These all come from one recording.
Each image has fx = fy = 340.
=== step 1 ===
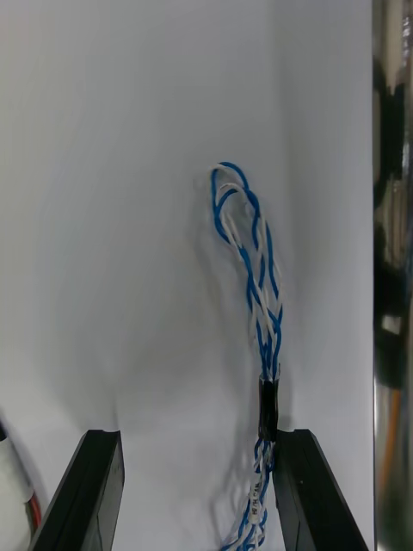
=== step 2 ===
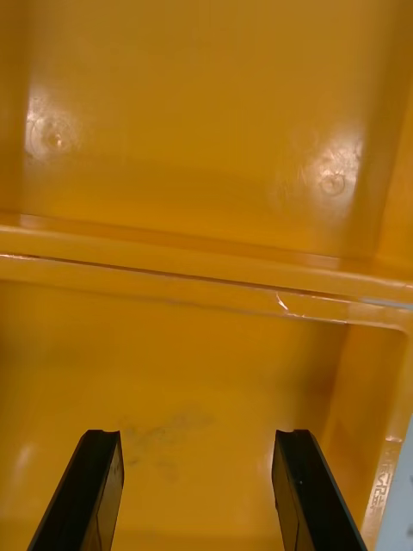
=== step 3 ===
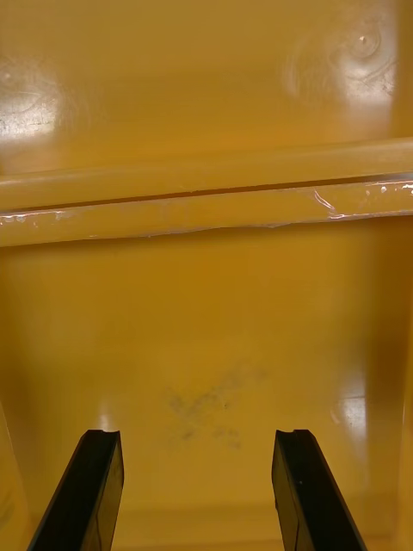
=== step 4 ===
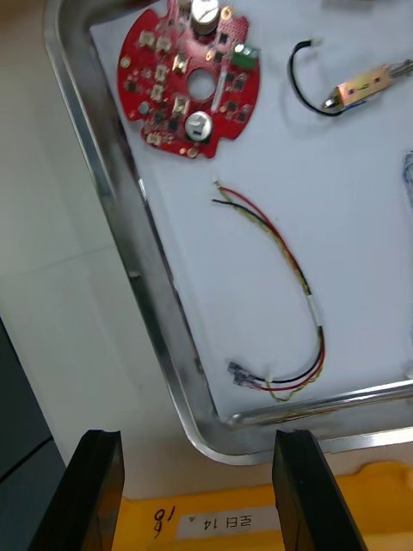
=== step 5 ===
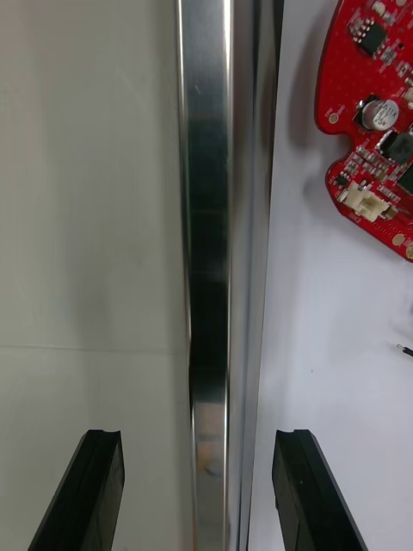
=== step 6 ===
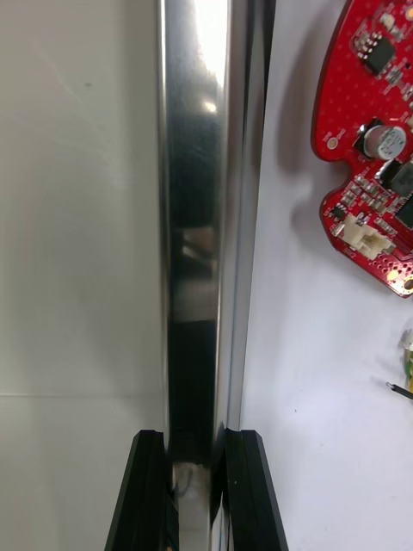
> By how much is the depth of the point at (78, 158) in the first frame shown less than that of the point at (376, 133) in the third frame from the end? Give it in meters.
0.129
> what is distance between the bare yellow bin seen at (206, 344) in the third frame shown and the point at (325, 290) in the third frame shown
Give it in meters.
0.090
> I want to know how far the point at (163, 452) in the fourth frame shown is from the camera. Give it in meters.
0.301
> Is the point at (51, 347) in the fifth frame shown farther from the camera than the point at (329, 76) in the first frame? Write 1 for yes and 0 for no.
1
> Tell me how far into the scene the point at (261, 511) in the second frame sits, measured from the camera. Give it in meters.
0.310
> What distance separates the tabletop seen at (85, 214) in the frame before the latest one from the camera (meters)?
0.106
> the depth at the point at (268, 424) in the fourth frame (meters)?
0.265
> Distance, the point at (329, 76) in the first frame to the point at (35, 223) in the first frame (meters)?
0.081
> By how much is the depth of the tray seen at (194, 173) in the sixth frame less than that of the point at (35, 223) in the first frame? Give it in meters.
0.032
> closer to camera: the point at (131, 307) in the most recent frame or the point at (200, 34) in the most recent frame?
point at (200, 34) in the most recent frame
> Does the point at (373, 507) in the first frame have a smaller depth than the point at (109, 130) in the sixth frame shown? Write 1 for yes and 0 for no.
0
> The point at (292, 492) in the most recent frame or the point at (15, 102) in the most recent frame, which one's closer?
point at (15, 102) in the most recent frame
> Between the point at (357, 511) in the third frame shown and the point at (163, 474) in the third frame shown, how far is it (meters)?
0.163
